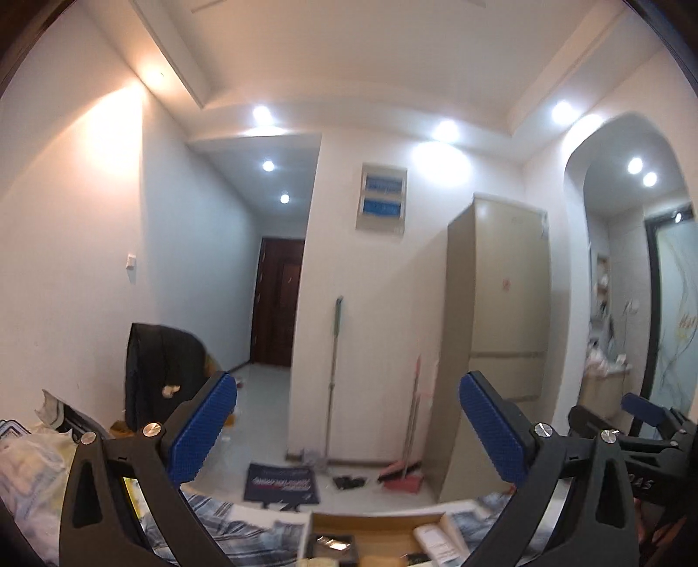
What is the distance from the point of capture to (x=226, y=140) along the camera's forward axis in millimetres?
1828

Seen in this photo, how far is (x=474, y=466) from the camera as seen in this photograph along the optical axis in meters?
1.134

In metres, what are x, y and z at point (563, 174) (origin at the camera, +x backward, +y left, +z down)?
(-1.259, -1.475, -0.828)

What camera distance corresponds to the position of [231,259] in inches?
130.29

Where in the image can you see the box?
(375, 531)

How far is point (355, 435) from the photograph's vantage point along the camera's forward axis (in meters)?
1.605

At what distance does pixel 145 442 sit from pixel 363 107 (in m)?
1.975

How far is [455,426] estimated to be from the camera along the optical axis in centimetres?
119.9

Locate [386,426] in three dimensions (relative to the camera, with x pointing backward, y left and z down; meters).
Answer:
(-1.610, -0.250, 0.873)

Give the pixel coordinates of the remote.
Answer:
[436, 546]

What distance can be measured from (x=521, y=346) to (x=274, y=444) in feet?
5.963

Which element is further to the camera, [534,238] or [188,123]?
[188,123]

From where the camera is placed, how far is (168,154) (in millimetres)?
1591

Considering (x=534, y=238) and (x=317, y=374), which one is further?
(x=317, y=374)

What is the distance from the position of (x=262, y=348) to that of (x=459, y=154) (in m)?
3.888

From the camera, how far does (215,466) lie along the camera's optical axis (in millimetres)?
1302

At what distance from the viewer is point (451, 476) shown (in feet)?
3.728

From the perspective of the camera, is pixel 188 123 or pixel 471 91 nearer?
pixel 471 91

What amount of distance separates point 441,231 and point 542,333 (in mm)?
933
